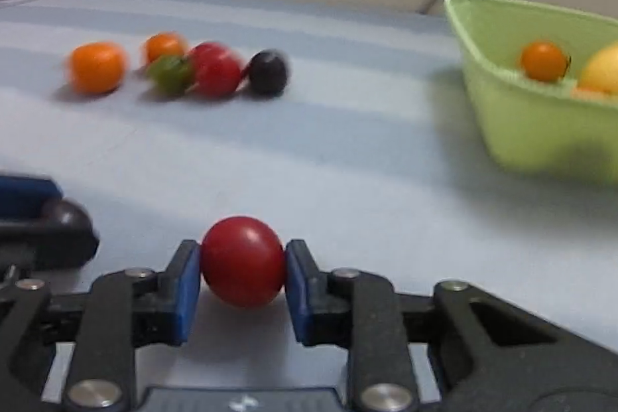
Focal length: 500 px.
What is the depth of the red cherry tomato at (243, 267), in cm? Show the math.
Physical span ≈ 2.6 cm
Opposite edges: (243, 216), (243, 307)
Apparent span = 307 − 216 = 91 px
Depth = focal length × physical span ÷ apparent span = 500 × 2.6 ÷ 91 = 14.3 cm
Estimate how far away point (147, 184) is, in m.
0.224
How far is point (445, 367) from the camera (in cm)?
7.4
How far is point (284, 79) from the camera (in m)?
0.292
